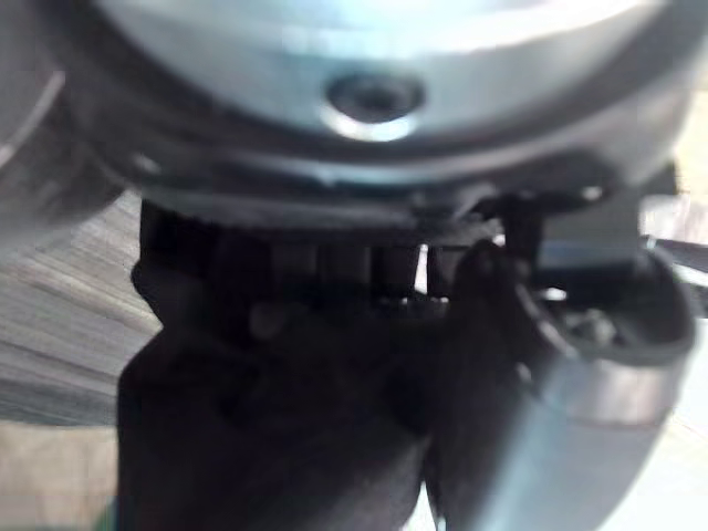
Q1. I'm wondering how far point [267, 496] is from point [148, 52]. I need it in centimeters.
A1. 7.1 cm.

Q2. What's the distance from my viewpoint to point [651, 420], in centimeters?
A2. 4.4 cm.

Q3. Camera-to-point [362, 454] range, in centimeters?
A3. 6.5 cm.

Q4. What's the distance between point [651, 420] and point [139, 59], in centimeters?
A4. 8.1 cm.

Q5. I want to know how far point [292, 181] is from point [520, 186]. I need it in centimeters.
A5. 3.4 cm.

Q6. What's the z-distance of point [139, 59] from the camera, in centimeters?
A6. 4.1 cm.

